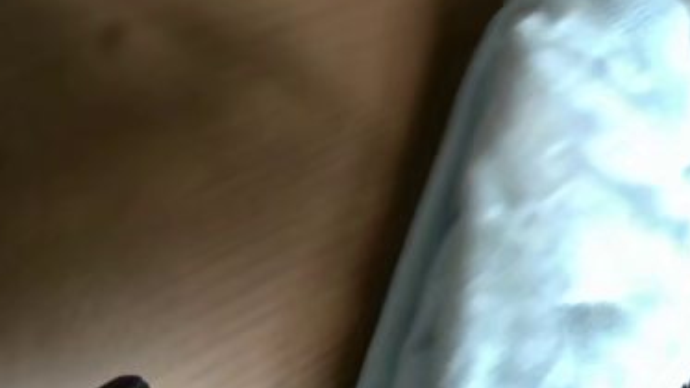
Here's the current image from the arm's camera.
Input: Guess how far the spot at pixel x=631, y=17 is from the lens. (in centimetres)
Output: 18 centimetres
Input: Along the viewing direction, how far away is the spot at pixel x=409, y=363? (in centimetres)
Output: 17 centimetres
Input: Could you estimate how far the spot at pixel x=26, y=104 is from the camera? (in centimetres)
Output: 14 centimetres
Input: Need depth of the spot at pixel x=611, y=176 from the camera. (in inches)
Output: 7 inches
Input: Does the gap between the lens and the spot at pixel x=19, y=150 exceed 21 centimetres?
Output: no
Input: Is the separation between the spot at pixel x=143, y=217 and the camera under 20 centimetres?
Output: yes
